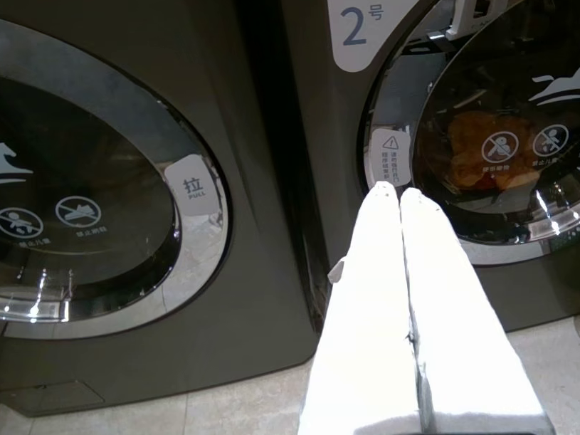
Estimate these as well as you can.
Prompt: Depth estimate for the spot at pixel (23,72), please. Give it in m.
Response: 0.532

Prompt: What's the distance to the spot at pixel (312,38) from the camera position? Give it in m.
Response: 0.526

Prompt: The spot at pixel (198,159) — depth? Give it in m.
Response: 0.624

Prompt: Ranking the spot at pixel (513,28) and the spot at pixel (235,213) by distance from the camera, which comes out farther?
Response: spot at pixel (235,213)

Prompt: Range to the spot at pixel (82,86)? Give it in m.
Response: 0.544

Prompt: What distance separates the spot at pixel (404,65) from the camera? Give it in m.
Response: 0.540

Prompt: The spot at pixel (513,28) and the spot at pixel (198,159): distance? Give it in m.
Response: 0.411

